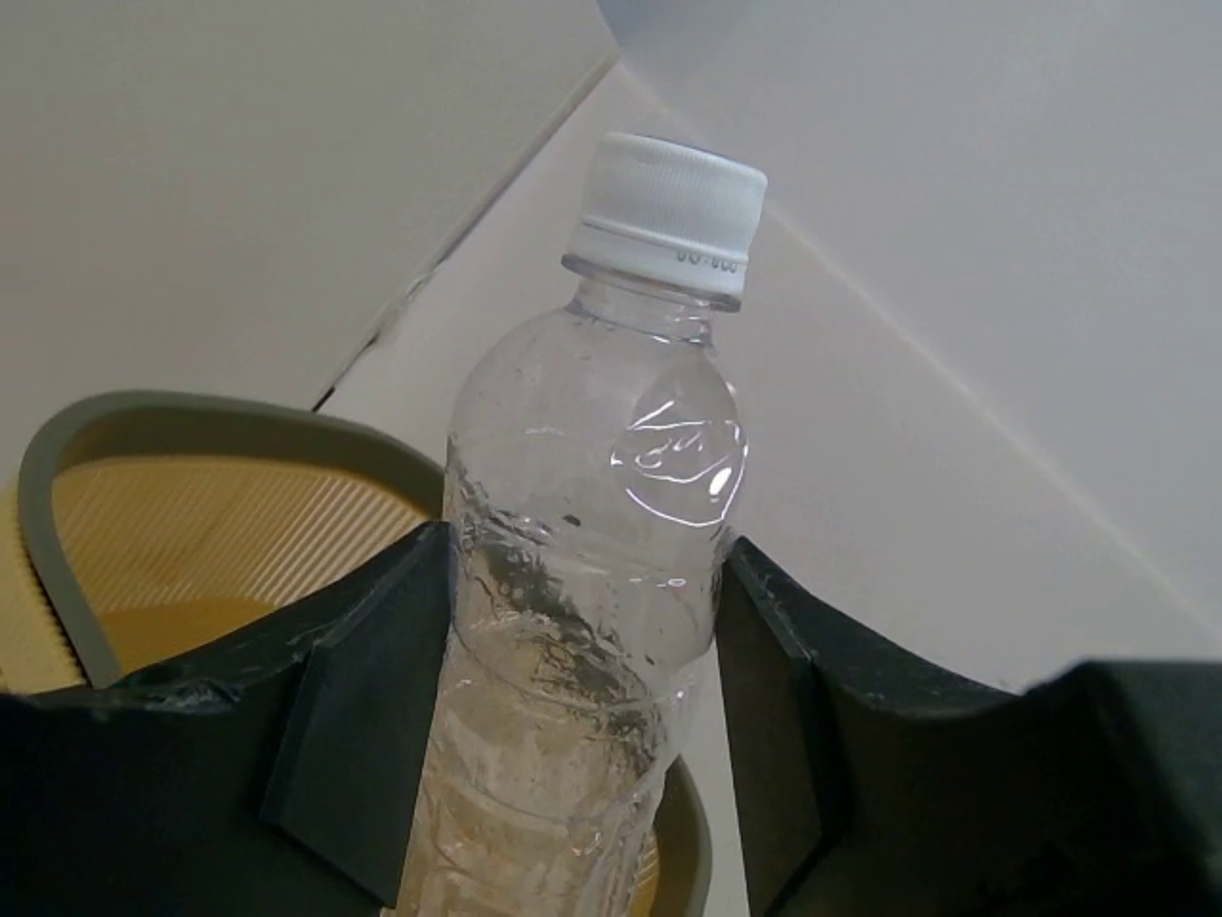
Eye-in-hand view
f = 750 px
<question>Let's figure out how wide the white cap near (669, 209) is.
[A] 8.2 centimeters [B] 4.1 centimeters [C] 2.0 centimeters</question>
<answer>C</answer>
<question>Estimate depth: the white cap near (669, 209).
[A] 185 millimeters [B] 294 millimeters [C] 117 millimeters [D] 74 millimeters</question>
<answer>C</answer>
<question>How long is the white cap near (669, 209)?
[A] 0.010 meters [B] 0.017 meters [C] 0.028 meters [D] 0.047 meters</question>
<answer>C</answer>
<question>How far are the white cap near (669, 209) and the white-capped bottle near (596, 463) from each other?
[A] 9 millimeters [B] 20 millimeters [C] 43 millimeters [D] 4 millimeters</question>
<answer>C</answer>
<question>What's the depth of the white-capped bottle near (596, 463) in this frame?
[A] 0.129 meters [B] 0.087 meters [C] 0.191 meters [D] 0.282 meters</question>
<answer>A</answer>
